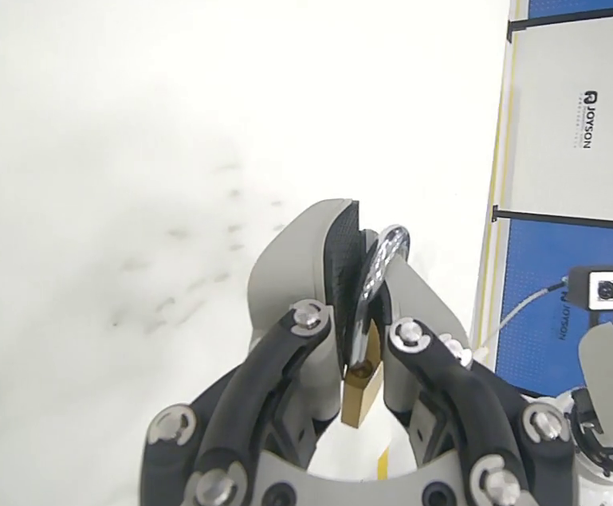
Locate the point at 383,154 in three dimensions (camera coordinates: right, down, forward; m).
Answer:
(0.060, -0.078, 0.296)

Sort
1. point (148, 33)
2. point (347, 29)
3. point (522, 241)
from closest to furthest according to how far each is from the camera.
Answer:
point (148, 33) → point (347, 29) → point (522, 241)

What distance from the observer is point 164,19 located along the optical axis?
0.15m

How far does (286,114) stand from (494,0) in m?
0.41

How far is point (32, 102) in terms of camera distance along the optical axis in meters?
0.13

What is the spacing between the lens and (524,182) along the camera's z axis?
281.4cm

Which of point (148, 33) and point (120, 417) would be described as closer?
point (148, 33)

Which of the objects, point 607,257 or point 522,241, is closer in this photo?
point 607,257

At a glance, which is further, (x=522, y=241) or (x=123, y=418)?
(x=522, y=241)

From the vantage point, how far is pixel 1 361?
0.14 meters

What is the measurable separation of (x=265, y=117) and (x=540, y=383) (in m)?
3.58

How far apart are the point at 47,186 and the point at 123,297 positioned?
0.05m

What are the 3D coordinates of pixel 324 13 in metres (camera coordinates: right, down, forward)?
(0.010, -0.140, 0.216)

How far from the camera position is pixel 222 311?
0.21 meters

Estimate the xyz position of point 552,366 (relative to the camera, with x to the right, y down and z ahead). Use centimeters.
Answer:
(199.5, 94.3, 283.9)

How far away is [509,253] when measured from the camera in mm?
2967

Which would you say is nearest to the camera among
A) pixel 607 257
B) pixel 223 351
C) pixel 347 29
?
pixel 223 351

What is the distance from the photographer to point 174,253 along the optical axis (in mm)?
179

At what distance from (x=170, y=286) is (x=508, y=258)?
3307mm

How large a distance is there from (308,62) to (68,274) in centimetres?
15.9

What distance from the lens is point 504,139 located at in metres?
2.84

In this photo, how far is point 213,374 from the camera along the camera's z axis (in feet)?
0.69

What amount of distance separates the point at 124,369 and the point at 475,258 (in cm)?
53.2
